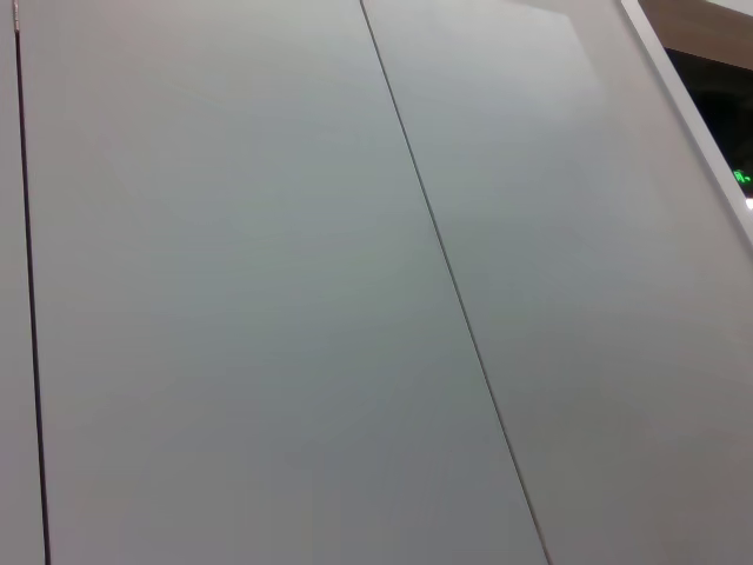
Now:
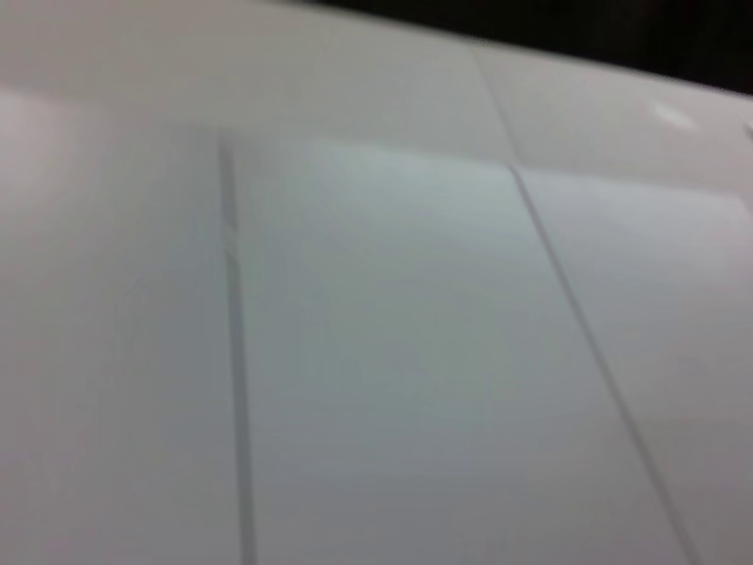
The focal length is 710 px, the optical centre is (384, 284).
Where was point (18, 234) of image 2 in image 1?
out of view
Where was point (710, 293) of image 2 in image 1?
[498, 83]
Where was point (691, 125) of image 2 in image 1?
out of view
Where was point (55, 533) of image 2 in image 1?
out of view
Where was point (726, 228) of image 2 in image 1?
[523, 21]
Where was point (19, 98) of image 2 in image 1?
out of view
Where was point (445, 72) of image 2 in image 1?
out of view
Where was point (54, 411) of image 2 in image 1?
out of view
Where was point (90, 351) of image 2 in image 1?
out of view
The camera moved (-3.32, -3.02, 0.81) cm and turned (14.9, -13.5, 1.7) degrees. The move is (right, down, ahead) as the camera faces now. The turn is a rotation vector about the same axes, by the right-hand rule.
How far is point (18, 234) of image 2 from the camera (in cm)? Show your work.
In image 1: out of view, so can't triangulate
Depth by eye ≈ 48.1 cm
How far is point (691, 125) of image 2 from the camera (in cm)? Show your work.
In image 1: out of view, so can't triangulate
Depth by eye ≈ 90.0 cm
